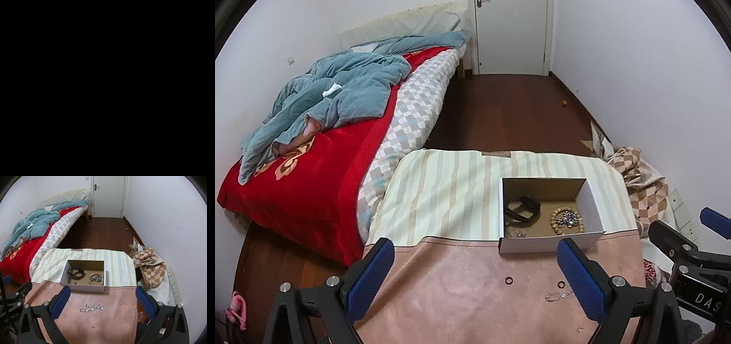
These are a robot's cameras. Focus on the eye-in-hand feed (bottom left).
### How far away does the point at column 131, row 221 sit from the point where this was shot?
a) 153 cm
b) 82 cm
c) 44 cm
a) 153 cm

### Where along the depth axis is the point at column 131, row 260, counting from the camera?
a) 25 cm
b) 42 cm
b) 42 cm

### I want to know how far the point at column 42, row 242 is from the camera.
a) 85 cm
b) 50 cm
b) 50 cm

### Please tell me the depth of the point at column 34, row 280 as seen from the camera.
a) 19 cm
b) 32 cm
b) 32 cm

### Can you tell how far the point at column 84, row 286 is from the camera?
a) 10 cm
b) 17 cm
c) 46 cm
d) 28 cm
d) 28 cm

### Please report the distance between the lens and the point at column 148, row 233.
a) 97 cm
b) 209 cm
a) 97 cm

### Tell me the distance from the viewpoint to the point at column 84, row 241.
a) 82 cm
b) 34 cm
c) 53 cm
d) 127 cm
d) 127 cm

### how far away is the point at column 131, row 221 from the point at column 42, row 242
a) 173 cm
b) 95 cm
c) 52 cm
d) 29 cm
a) 173 cm

